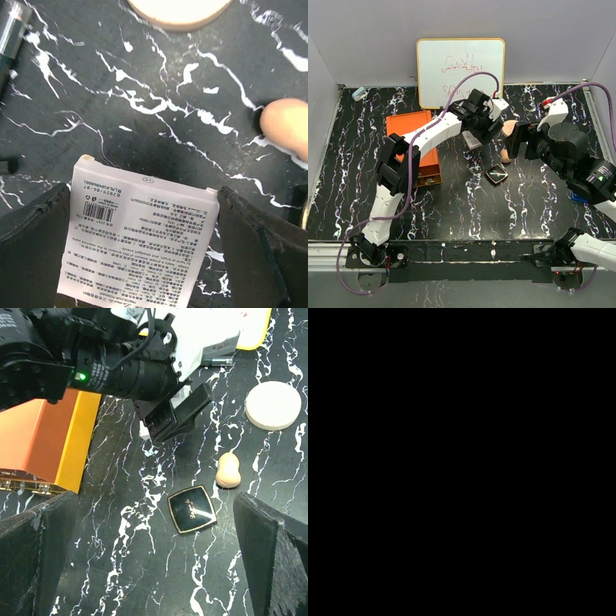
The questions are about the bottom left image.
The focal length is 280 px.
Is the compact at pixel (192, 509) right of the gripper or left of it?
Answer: right
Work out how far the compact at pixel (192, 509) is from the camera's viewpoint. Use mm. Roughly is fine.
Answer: 429 millimetres
